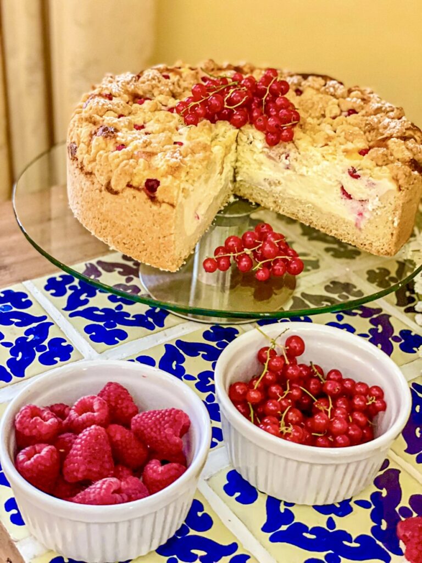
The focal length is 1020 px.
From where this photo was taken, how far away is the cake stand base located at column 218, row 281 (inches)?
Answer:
Estimated at 24.0 in.
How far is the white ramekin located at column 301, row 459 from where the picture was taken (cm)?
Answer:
It's 48.7 cm away.
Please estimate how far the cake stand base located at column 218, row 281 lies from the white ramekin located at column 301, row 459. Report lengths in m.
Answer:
It comes to 0.155 m.
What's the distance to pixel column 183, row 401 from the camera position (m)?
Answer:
I'd say 0.501 m.
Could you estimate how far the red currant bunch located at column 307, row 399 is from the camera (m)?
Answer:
Somewhere near 0.529 m.
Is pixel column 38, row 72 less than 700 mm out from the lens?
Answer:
no
